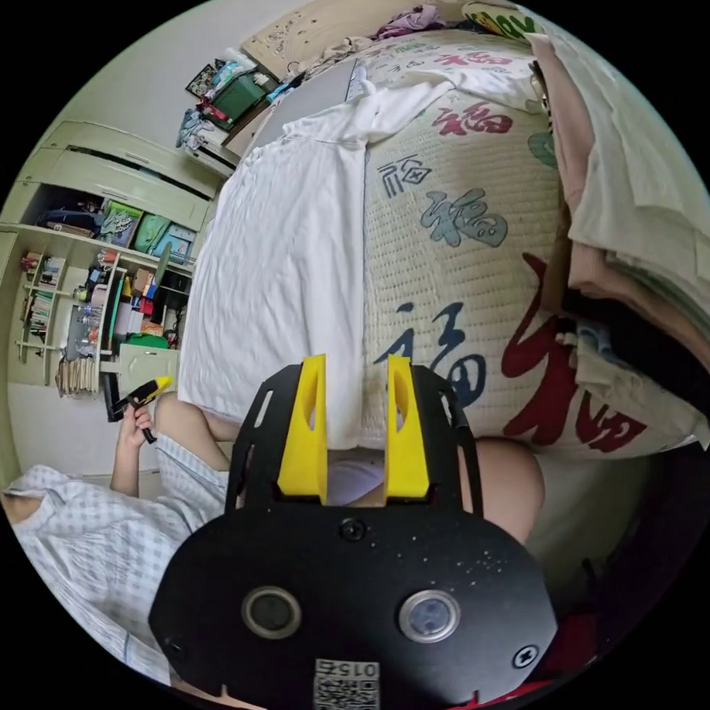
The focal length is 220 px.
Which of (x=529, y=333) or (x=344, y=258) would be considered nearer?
(x=529, y=333)

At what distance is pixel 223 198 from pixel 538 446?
0.908 m

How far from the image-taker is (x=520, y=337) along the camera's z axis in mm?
146

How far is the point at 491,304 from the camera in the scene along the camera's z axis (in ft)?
0.530

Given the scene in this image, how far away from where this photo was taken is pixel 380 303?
22.4 centimetres

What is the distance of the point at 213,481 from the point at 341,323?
467 millimetres

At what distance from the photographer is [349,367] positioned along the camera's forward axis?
0.719 feet

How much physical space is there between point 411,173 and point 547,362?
0.258 metres

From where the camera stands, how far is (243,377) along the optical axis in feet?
1.010

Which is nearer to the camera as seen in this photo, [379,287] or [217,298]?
[379,287]

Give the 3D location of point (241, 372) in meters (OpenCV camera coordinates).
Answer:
(-0.177, 0.025, 0.312)

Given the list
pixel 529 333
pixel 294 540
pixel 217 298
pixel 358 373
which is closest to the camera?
pixel 294 540

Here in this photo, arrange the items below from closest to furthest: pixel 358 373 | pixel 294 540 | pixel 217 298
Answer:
pixel 294 540, pixel 358 373, pixel 217 298

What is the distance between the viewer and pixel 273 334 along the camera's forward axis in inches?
10.98

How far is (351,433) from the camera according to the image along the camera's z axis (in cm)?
22.5

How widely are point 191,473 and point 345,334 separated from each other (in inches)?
19.22

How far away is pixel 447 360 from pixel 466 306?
51 mm

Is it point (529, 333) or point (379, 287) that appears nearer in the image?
point (529, 333)

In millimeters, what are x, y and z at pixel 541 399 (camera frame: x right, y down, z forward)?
(150, 34, 134)

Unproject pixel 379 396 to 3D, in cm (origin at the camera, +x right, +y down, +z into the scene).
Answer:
(2.4, 4.1, 20.9)

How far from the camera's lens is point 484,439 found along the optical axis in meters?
0.165

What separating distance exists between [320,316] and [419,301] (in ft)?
0.352

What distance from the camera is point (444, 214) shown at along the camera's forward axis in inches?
7.42
